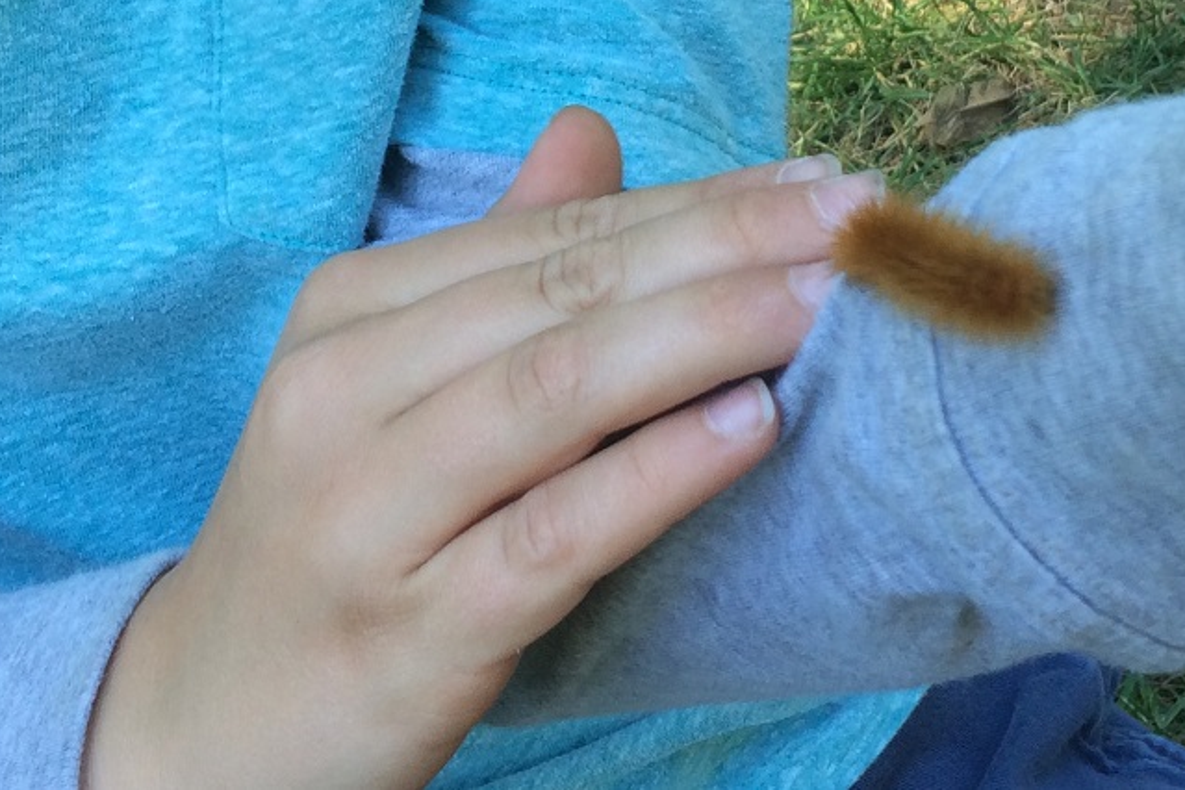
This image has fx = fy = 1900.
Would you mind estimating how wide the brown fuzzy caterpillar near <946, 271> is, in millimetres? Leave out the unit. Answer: 14
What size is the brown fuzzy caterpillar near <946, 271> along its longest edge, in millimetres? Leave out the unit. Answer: 32
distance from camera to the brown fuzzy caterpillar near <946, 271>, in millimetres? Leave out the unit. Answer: 262
